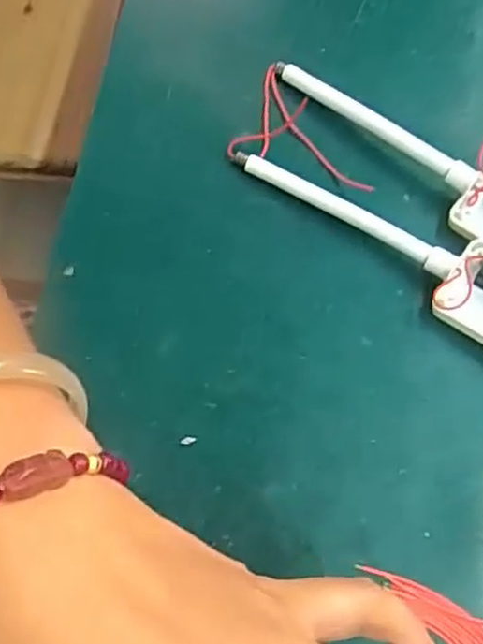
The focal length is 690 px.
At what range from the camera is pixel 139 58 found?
0.34 metres

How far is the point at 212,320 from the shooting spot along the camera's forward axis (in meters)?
0.30

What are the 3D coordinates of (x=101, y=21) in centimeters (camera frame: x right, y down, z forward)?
(-11.6, -25.0, 58.4)

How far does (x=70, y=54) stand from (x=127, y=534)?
51.1cm

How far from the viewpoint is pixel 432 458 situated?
27.8 centimetres

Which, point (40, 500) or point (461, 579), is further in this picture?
point (461, 579)

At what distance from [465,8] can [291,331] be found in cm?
19.2

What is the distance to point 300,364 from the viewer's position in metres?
0.29

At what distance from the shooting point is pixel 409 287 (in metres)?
0.30

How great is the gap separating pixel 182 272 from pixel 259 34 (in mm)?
133

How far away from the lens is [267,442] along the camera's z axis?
28.3cm

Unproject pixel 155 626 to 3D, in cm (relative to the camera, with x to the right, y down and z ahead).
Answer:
(-2.0, 7.1, 15.8)

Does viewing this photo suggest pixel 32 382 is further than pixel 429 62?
No

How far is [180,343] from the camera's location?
0.30m

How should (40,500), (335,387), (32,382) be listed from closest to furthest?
(40,500) → (32,382) → (335,387)

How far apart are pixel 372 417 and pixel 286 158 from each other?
0.407ft

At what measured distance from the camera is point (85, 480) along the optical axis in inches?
7.35

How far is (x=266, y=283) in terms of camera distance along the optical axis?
0.30 meters

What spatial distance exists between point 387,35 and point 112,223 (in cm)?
17.0

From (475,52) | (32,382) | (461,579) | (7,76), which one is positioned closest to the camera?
(32,382)

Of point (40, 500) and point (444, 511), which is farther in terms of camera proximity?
point (444, 511)

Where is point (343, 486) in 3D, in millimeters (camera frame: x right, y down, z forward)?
(41, 67, 276)
